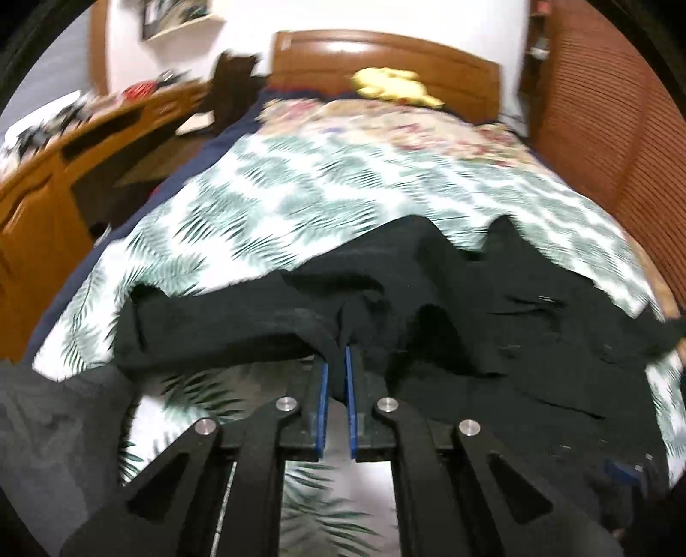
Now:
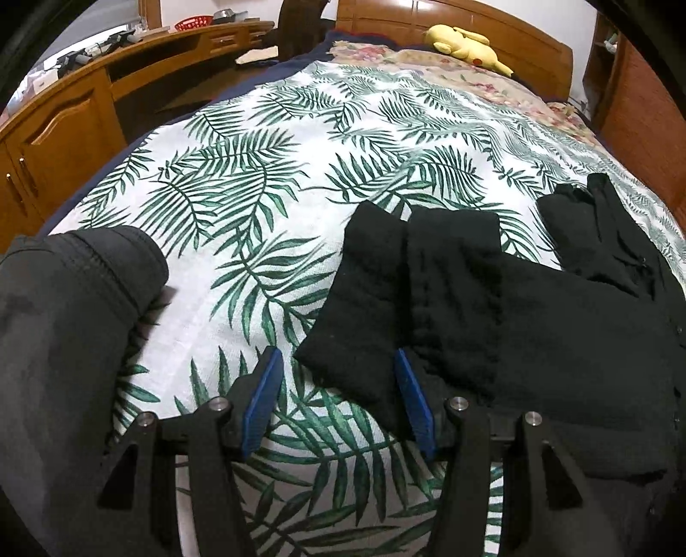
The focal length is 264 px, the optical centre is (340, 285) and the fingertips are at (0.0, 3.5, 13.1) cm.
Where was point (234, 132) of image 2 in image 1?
[164, 254]
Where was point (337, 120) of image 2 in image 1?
[244, 228]
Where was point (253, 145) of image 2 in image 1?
[176, 269]
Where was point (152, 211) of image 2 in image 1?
[116, 332]
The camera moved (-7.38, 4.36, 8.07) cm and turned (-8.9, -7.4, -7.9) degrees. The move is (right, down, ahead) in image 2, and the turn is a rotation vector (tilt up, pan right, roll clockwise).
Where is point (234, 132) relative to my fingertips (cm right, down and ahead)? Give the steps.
Match in image 1: (164, 254)
Lens distortion: too large to triangulate
Estimated depth ≈ 23.3 cm
Right of the camera ≈ -11.5 cm
Down from the camera ≈ -16.5 cm
Offset = (right, down, depth) - fingertips = (-11.5, -16.5, 23.3) - (0.0, 3.5, 13.1) = (-11.5, -20.0, 10.2) cm
Is that point where the fingertips would close? no
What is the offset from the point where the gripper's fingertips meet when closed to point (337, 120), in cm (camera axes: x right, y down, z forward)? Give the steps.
Match in image 1: (244, 228)
Lens distortion: too large to triangulate
Estimated depth ≈ 25.2 cm
Right of the camera ≈ -0.3 cm
Down from the camera ≈ -18.3 cm
Offset = (right, down, depth) - fingertips = (-0.3, -18.3, 25.2) - (0.0, 3.5, 13.1) = (-0.3, -21.8, 12.1) cm
Is that point where the fingertips would close? no
